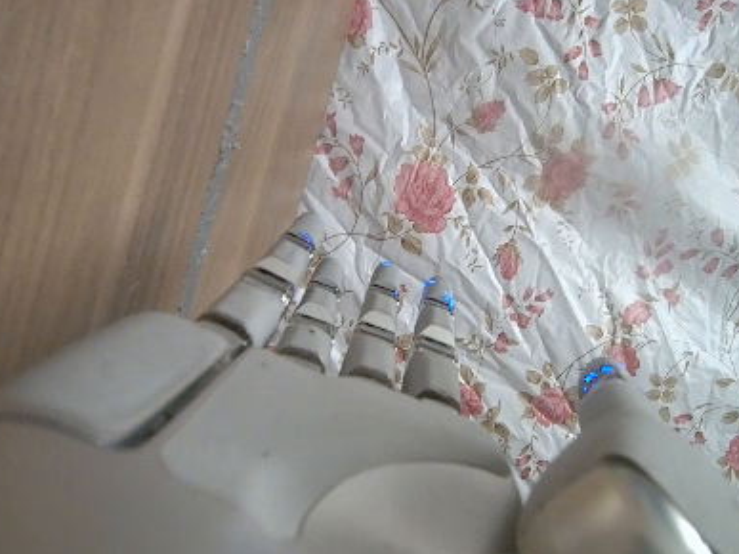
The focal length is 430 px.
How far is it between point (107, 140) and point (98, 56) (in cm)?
2.7

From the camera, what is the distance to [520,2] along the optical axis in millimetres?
478

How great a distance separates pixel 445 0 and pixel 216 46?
0.371 metres

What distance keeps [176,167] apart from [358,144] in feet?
1.069

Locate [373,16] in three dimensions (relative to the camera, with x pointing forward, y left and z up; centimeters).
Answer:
(50.2, -0.7, 28.2)

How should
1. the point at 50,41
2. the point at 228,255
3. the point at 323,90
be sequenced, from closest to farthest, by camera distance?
the point at 50,41, the point at 228,255, the point at 323,90

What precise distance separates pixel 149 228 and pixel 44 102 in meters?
0.080

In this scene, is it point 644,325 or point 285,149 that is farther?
point 644,325

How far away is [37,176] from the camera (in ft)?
0.451

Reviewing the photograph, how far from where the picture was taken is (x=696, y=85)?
1.587 ft

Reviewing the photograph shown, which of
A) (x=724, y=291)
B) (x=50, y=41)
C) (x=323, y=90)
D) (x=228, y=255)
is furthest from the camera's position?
(x=724, y=291)

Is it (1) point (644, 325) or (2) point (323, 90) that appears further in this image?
(1) point (644, 325)

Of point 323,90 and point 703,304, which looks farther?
point 703,304

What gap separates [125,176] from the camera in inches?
7.03

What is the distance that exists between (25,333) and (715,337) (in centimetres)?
68.5

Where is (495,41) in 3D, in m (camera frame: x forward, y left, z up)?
(0.488, -0.149, 0.255)

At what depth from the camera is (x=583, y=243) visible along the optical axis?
520mm

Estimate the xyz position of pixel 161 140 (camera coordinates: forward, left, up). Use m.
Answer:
(0.195, 0.089, 0.055)

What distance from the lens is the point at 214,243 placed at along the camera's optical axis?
29.2cm

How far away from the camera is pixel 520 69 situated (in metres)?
0.490

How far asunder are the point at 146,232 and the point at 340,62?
1.228ft

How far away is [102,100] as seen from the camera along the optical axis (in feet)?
0.503

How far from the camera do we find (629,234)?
1.689 feet
